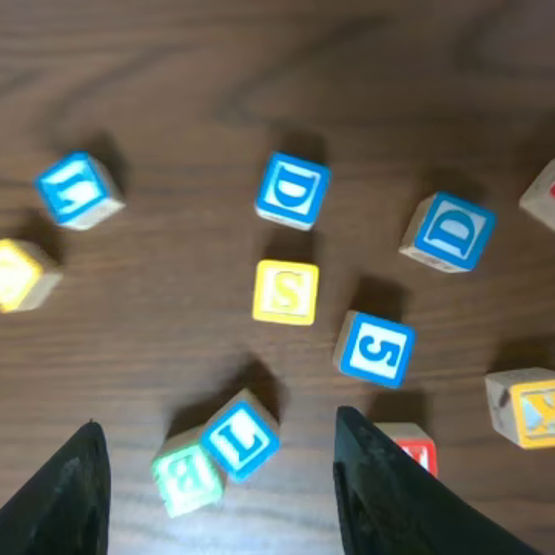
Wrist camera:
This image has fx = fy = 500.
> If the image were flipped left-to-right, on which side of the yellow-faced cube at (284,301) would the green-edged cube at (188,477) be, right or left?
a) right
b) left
a)
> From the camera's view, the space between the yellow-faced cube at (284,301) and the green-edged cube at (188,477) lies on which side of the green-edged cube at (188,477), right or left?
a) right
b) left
a)
